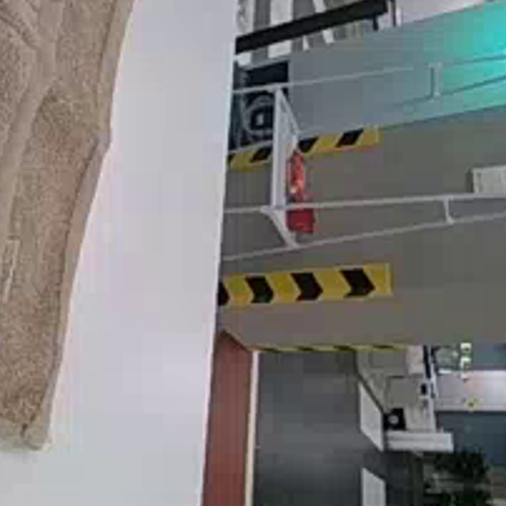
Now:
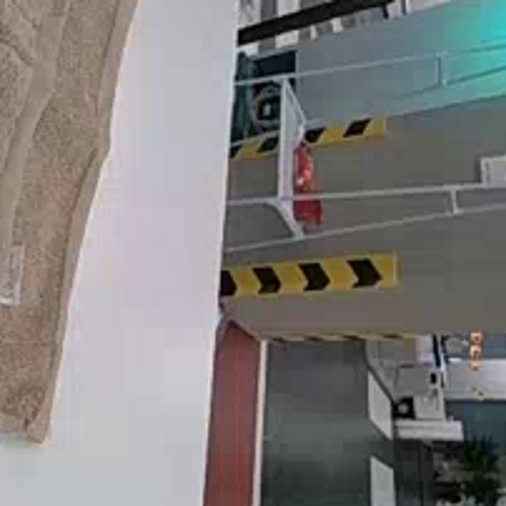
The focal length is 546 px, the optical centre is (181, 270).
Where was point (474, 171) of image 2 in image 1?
[466, 182]
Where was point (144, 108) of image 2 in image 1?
[144, 104]
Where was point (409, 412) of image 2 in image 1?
[400, 423]
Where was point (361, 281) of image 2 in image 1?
[355, 291]
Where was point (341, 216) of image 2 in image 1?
[334, 226]
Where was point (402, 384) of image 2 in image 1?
[392, 395]
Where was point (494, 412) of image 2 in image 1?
[484, 423]
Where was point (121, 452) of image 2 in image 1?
[120, 462]
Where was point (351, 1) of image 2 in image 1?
[344, 12]
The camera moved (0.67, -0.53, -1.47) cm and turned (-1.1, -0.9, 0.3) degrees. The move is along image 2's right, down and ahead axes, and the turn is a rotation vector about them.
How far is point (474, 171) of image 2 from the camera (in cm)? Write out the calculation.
Match in image 1: (466, 182)
Lens distortion: small
With the camera's turn undone = (466, 182) rotated by (1.1, 0.9, -0.3) degrees = (477, 169)
Shift in x = 477 - 474 = 3 px, too small to triangulate
Depth by eye ≈ 195.6 cm
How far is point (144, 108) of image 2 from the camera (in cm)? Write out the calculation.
Match in image 1: (144, 104)
Lens distortion: small
With the camera's turn undone = (144, 104) rotated by (1.1, 0.9, -0.3) degrees = (152, 93)
Shift in y = 93 - 108 = -15 px
Pixels from centre = 93 - 270 = -177 px
Depth = (focal length · move down - pixels from centre · move ahead) / shift = (546 · (-0.53) - (-177) · (-1.47)) / (-15) = (-289.38 - 260.19) / (-15) = -549.57 / (-15) = 36.6 cm
